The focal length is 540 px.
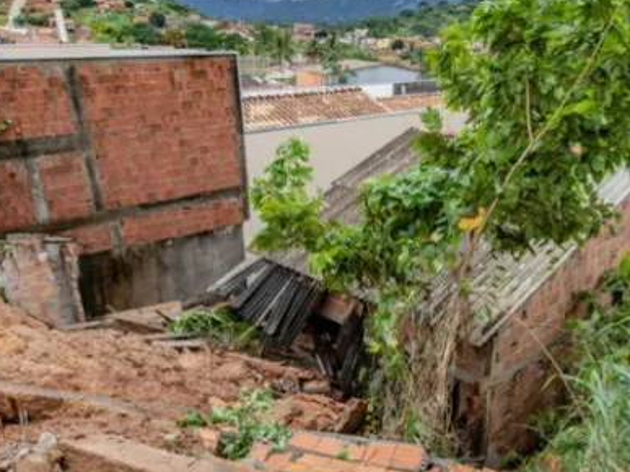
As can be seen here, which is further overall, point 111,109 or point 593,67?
point 111,109

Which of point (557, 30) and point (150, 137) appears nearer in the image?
point (557, 30)

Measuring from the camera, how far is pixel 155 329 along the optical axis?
18.3 ft

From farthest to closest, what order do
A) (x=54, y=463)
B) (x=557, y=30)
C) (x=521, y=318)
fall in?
(x=521, y=318), (x=557, y=30), (x=54, y=463)

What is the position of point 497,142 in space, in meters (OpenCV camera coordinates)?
(1.14, -0.58, 3.26)

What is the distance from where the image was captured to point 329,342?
5915 mm

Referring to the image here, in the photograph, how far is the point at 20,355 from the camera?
3273 millimetres

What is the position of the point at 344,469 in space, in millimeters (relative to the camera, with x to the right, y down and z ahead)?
(165, 1249, 2804)

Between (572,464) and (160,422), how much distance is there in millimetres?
2130

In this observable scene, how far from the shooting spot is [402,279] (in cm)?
414

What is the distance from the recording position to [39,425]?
2630 mm

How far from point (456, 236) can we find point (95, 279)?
19.8 feet

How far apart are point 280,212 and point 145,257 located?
182 inches

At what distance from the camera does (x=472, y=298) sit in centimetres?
457

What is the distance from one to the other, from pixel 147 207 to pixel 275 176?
4.28m

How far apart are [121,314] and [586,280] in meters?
5.15

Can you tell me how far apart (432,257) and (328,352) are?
8.40 feet

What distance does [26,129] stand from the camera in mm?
7100

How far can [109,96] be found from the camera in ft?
24.9

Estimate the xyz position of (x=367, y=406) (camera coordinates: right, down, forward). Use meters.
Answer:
(0.45, 1.43, 4.42)

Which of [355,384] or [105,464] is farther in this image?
[355,384]

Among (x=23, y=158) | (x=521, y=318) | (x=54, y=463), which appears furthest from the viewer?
(x=23, y=158)

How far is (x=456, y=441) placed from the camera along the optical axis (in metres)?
4.33
